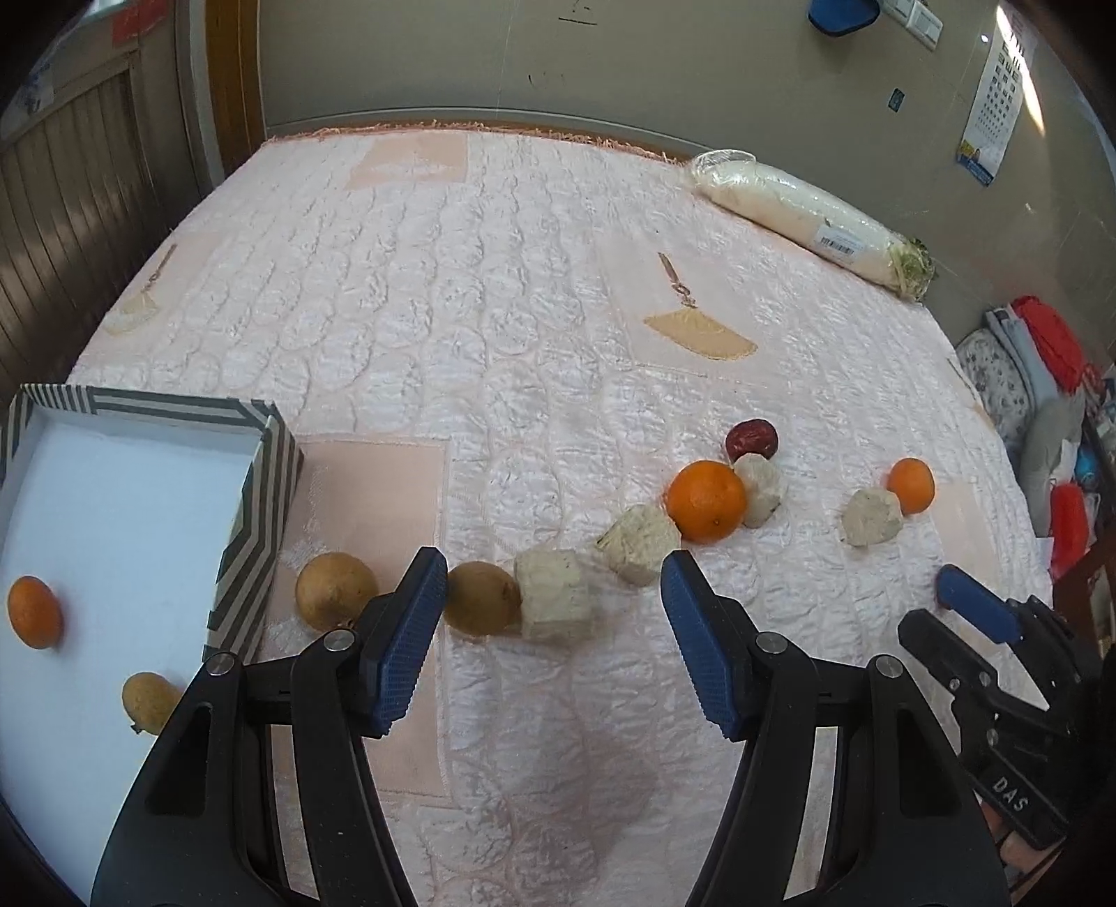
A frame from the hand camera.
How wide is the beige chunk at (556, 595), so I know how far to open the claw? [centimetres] 2.3 cm
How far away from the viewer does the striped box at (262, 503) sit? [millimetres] 118 mm
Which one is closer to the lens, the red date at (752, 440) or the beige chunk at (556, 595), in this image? the beige chunk
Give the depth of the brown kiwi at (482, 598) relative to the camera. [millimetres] 124 mm
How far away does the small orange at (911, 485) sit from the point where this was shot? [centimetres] 18.6 cm
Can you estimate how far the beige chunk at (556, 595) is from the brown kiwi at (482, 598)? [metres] 0.026 m
